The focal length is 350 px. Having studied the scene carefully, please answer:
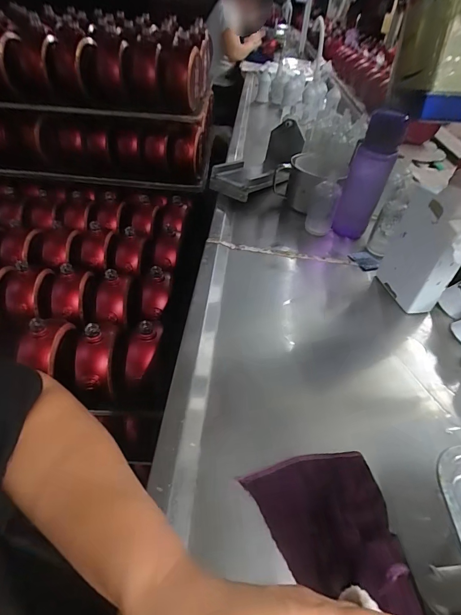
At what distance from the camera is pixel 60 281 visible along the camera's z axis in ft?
2.201

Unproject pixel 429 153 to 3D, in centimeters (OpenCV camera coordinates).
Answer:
(64.6, -50.0, 112.3)

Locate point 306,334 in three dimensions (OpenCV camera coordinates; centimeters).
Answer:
(14.8, 5.2, 66.9)

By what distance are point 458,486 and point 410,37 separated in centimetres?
49.3

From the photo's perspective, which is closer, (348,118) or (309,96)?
(348,118)

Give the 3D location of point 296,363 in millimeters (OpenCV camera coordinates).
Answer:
(131, 112, 691)

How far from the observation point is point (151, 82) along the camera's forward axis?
2.794 feet

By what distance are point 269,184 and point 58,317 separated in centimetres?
54.3

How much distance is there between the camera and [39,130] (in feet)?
3.022

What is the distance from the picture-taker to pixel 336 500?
31.5cm

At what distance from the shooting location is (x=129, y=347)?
58.4 cm

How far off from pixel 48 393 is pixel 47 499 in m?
0.088

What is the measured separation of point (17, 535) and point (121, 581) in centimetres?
10.3

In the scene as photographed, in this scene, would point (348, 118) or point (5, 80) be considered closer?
point (5, 80)

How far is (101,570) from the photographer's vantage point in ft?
0.655

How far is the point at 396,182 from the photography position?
0.753 meters

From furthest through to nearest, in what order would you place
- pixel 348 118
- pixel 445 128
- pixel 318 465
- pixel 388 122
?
pixel 445 128 → pixel 348 118 → pixel 388 122 → pixel 318 465

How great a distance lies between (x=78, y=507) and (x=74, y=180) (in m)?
0.974

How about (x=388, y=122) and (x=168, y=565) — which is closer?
(x=168, y=565)

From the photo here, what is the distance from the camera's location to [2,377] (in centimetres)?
26.6

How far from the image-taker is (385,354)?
2.030ft

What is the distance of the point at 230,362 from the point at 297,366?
0.139m

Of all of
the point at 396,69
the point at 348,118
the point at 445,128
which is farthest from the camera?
the point at 445,128
